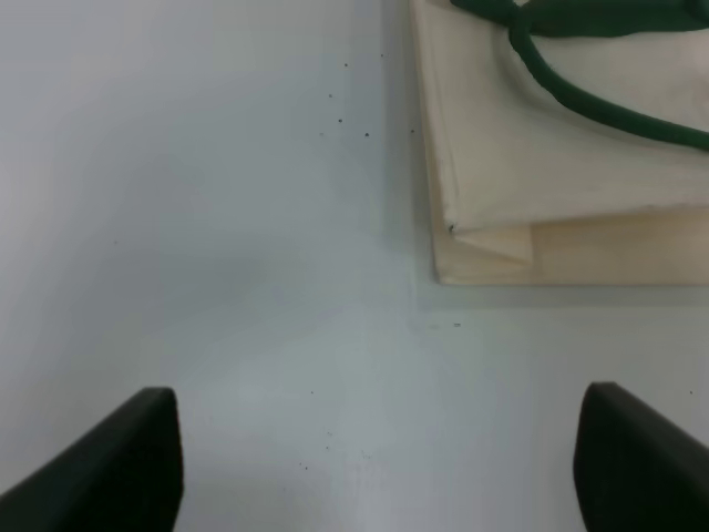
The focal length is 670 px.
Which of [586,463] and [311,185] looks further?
[311,185]

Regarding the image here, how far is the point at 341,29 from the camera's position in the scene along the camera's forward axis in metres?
0.549

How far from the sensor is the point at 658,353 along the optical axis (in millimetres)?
397

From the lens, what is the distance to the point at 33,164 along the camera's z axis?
46.2 centimetres

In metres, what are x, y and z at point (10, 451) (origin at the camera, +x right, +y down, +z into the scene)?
(-0.185, 0.096, 0.359)

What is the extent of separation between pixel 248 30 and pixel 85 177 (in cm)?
18.4

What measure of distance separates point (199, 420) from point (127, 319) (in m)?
0.080

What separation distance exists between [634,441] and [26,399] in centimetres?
35.7

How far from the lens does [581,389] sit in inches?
15.10

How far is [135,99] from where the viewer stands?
19.59 inches

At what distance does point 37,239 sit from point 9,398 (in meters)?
0.106

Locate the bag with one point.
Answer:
(553, 167)

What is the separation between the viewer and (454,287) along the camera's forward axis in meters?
0.418

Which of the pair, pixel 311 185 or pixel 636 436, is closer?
pixel 636 436

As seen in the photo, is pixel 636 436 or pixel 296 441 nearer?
pixel 636 436

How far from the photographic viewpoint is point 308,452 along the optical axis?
0.362 meters

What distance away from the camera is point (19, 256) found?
0.423m

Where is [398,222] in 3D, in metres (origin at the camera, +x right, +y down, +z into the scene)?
(0.025, -0.032, 0.447)
